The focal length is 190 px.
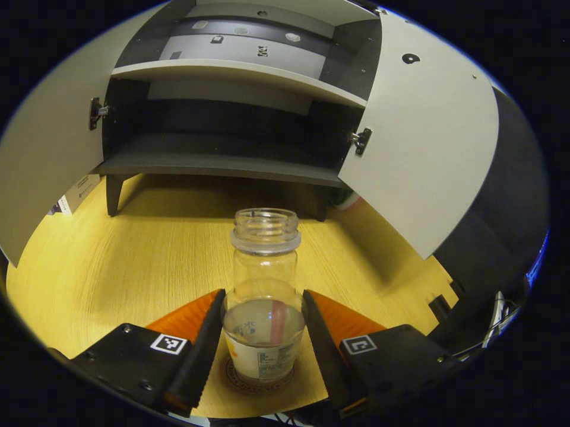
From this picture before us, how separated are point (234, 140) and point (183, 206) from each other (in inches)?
8.04

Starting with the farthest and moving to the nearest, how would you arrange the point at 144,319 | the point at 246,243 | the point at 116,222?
the point at 116,222, the point at 144,319, the point at 246,243

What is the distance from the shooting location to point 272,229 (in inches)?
3.88

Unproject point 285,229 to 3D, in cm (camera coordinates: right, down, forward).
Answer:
(0.1, 1.0, 10.1)

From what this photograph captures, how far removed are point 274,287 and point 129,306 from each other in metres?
0.196

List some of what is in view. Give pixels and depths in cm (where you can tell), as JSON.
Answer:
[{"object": "cabinet", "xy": [241, 71]}, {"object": "clear glass bottle", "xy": [264, 296]}, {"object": "wood-grain tabletop", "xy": [124, 260], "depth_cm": 18.9}, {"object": "round coaster", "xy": [261, 389]}]

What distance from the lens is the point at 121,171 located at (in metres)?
0.193

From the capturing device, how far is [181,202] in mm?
332

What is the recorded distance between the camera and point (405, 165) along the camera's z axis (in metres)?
0.217

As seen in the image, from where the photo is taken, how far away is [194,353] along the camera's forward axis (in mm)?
59

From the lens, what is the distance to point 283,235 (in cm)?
9.9

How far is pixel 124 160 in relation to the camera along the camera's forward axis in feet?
0.674

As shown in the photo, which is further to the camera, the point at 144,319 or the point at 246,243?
the point at 144,319

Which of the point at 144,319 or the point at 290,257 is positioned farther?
the point at 144,319

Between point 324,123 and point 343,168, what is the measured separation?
173mm

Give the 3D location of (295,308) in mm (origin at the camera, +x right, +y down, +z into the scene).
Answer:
(8, 70, 110)

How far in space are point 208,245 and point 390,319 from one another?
321 mm

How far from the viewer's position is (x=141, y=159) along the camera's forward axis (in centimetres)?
22.1
